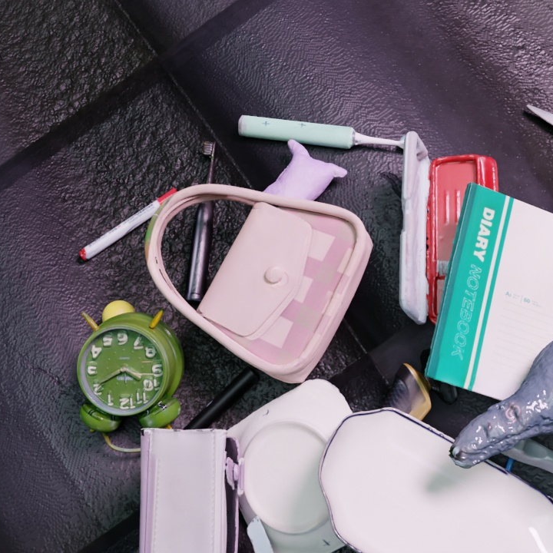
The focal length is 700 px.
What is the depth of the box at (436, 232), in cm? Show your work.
Edges: (419, 137), (417, 323)
Physical size across the line of sight ≈ 19.8 cm
Size in the image = √((419 - 417)² + (323 - 137)²) = 186 px
Depth = focal length × physical size / size in the image = 700 × 19.8 / 186 = 74.5 cm
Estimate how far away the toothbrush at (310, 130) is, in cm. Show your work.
Edges: (237, 124), (404, 144)
Physical size across the line of sight ≈ 20.3 cm
Size in the image = √((404 - 237)² + (144 - 124)²) = 168 px
Depth = focal length × physical size / size in the image = 700 × 20.3 / 168 = 84.6 cm
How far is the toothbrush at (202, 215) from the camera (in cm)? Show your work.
Edges: (211, 142), (194, 305)
Physical size across the line of sight ≈ 20.0 cm
Size in the image = √((211 - 194)² + (305 - 142)²) = 164 px
Depth = focal length × physical size / size in the image = 700 × 20.0 / 164 = 85.4 cm
